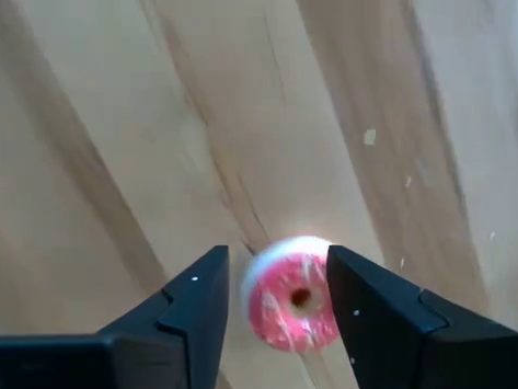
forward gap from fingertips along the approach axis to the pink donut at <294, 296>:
2.1 centimetres.
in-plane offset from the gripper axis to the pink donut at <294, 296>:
Right by 0.7 centimetres, down by 2.9 centimetres.
